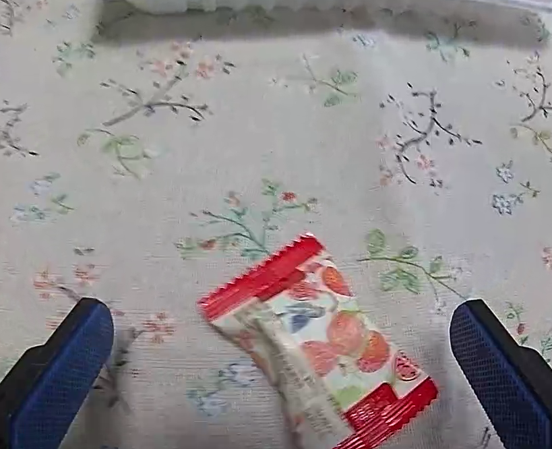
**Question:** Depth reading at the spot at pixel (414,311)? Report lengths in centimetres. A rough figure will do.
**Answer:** 15 centimetres

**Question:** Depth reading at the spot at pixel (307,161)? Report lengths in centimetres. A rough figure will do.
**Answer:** 17 centimetres

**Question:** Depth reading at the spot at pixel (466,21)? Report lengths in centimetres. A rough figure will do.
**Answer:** 22 centimetres

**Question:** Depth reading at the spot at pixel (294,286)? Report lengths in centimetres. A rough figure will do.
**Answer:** 15 centimetres

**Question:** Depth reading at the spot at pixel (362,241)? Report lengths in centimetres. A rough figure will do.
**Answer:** 16 centimetres

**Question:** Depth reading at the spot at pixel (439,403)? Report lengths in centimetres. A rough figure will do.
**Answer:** 13 centimetres

